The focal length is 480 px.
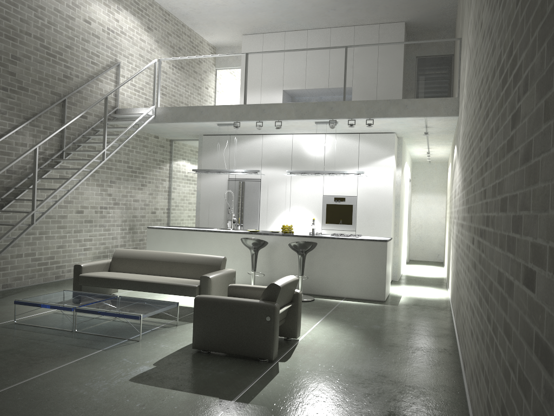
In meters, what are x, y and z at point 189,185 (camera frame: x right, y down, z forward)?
(-2.10, -0.54, 11.56)

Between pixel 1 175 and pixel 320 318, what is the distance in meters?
5.17

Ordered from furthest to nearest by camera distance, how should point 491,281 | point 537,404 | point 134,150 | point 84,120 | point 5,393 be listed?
1. point 134,150
2. point 84,120
3. point 5,393
4. point 491,281
5. point 537,404

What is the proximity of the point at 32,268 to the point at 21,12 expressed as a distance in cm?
403

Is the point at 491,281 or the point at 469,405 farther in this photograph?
the point at 469,405

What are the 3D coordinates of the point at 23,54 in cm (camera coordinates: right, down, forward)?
(-396, -239, 750)

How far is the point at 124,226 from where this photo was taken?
33.2 ft

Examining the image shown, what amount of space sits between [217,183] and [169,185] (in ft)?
5.67

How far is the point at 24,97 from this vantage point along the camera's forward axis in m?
7.56

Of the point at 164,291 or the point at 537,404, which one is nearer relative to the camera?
the point at 537,404

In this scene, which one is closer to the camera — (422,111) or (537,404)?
(537,404)

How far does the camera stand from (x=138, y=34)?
10.3 metres

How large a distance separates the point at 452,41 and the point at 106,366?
1114 cm

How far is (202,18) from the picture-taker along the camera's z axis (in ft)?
38.6

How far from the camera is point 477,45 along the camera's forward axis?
4253 mm

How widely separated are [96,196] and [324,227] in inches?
178

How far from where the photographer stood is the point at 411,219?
14.8m

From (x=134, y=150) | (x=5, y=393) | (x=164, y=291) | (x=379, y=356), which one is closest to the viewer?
(x=5, y=393)

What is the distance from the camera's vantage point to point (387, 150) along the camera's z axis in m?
9.47

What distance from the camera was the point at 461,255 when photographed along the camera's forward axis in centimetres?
550

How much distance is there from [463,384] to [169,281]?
369cm

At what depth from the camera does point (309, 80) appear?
40.0 ft

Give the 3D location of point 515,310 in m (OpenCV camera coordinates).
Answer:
(0.90, 0.38, 1.81)
